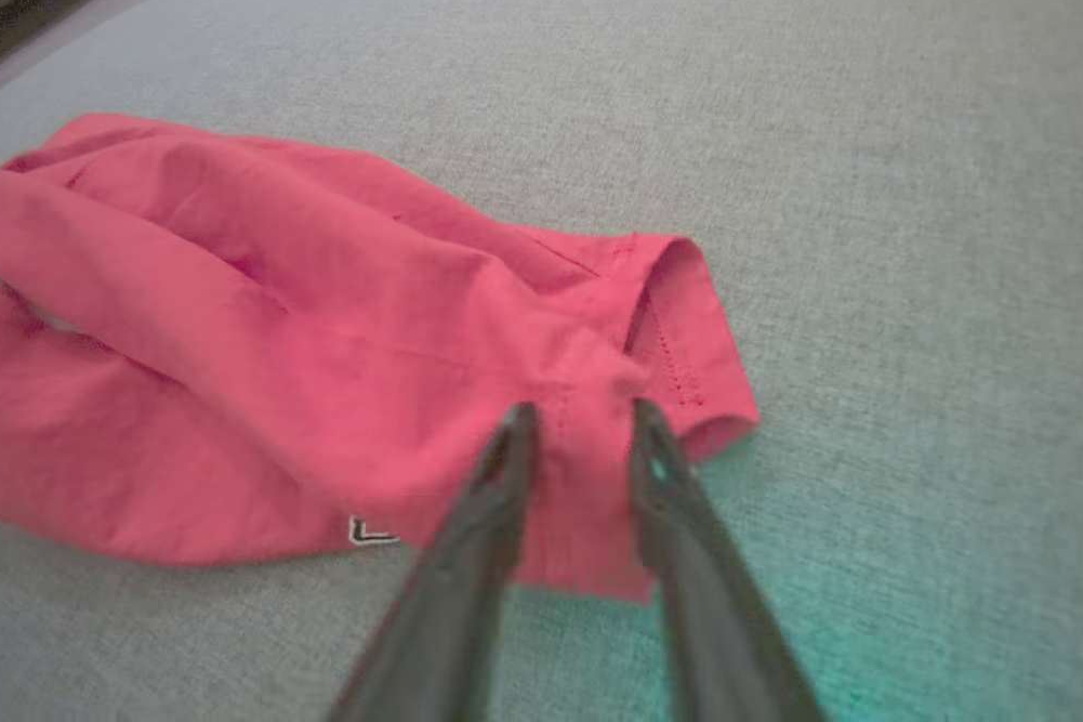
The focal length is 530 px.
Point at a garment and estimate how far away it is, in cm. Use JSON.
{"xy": [260, 344], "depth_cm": 12.7}
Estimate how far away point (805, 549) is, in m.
0.11
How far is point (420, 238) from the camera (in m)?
0.13
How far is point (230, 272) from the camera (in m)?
0.14
